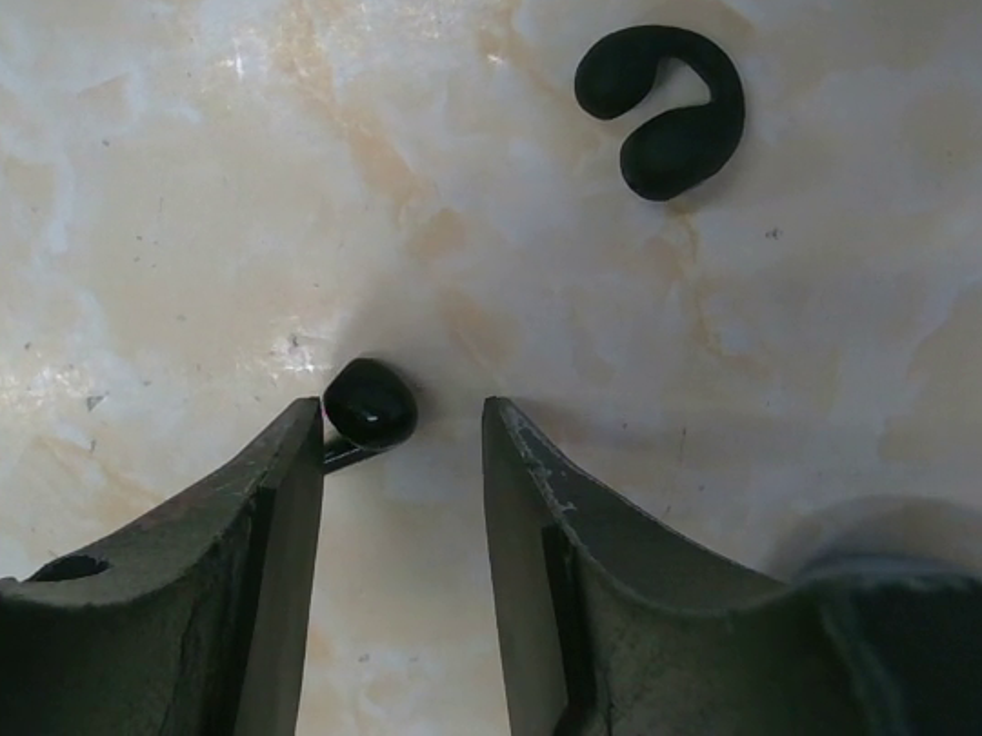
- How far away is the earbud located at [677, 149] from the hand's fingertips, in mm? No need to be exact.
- 68 millimeters
